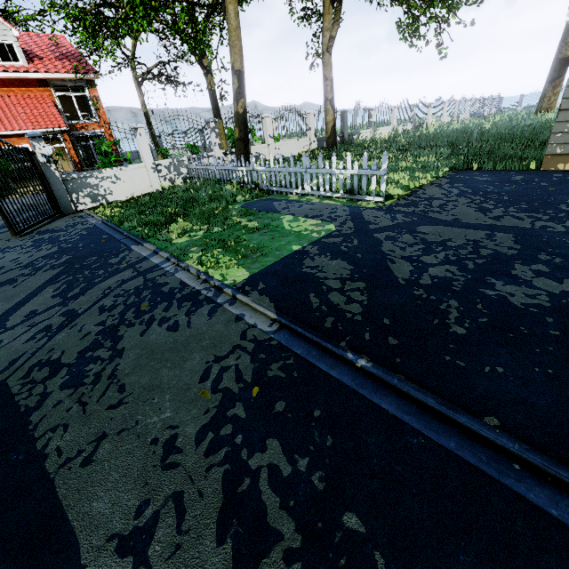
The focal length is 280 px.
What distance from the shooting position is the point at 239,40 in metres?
11.4

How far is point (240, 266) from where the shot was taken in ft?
15.3

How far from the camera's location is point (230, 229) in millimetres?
6309

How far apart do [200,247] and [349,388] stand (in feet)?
14.0

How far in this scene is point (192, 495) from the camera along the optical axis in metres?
1.76

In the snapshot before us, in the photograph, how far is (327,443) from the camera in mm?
1970

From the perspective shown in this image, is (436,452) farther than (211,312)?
No

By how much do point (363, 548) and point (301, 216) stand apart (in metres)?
5.75

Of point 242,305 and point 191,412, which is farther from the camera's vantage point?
point 242,305

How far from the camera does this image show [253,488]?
1762 millimetres

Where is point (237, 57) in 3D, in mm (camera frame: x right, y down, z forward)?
(-1903, -9263, 11602)

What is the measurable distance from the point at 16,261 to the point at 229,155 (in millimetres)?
10331

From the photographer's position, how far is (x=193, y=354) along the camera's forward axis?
9.55ft

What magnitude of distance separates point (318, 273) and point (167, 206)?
6839mm

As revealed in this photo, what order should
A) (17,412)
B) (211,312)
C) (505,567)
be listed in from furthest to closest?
1. (211,312)
2. (17,412)
3. (505,567)

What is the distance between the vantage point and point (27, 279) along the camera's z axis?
5137 millimetres

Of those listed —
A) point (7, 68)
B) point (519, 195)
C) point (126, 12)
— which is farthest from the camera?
point (7, 68)

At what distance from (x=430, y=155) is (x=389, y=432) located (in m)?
10.7

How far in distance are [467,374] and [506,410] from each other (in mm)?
346

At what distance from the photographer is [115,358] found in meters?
2.97

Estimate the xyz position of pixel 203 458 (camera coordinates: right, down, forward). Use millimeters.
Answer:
(-560, 1197, 1959)

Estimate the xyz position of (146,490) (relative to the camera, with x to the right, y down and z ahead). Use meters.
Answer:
(-0.88, 1.31, 1.82)

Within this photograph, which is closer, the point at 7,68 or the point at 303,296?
the point at 303,296
